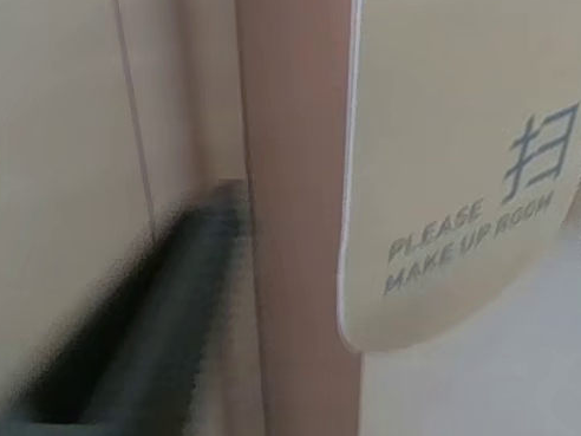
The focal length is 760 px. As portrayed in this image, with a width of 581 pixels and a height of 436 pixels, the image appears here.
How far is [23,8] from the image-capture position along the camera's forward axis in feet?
1.849

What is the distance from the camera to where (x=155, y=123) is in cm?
65.6

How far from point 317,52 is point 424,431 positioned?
31.4 cm

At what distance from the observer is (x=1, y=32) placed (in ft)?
1.853

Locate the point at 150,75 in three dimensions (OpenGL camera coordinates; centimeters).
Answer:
(-10.6, 11.2, -63.4)

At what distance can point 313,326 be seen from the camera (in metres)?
0.753

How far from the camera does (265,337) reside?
35.04 inches

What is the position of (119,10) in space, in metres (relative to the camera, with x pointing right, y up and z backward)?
(-0.121, 0.152, -0.598)

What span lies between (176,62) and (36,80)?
0.109m

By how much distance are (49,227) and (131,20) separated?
17.7 centimetres

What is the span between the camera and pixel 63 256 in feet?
2.193

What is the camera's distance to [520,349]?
0.307 metres

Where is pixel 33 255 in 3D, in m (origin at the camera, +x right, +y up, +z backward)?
(-0.200, -0.032, -0.653)

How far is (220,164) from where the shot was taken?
2.334 ft

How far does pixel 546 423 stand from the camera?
0.308 meters
